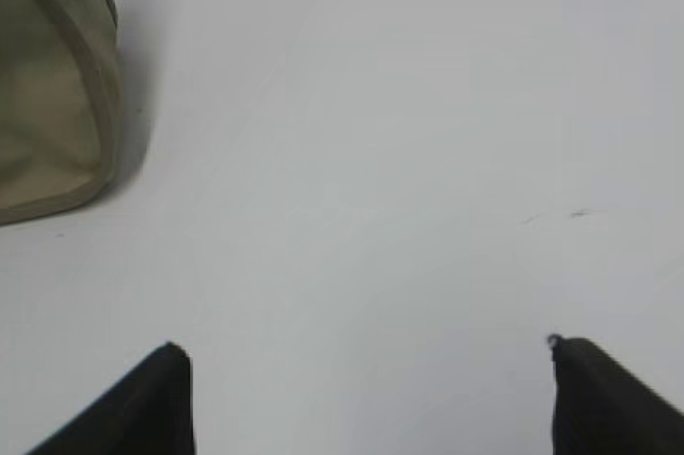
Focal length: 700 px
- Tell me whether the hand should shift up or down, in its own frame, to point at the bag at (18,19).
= Up.
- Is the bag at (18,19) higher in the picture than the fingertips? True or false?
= True.
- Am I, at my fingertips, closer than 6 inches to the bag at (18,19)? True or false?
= False.
